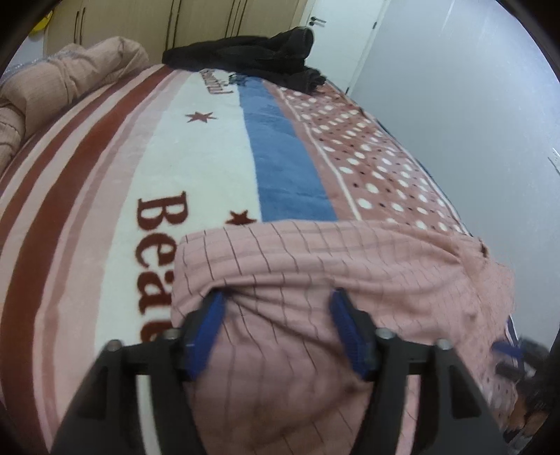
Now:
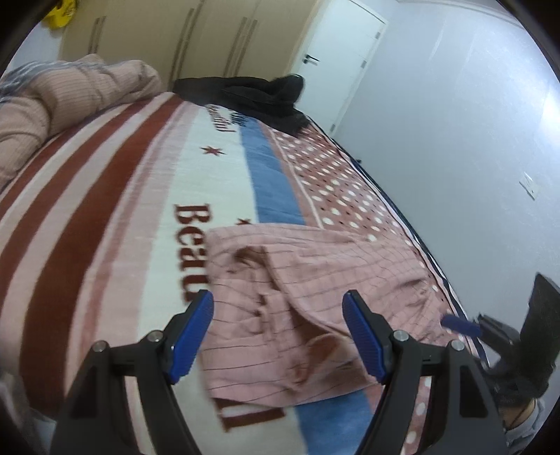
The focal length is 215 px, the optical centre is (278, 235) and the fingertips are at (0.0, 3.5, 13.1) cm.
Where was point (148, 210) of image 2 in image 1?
[101, 215]
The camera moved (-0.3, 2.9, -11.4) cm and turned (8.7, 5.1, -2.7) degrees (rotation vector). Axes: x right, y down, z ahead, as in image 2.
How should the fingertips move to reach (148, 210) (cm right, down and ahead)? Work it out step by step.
In image 1: (101, 215)
Lens distortion: too large to triangulate
Depth by eye ≈ 25.6 cm
Right of the camera ≈ -18.0 cm
Down from the camera ≈ -3.4 cm
From the fingertips = (right, down, depth) - fingertips = (-18.0, -3.4, 25.6) - (0.0, 3.5, 13.1) = (-18.0, -6.9, 12.5) cm
Between the fingers? no
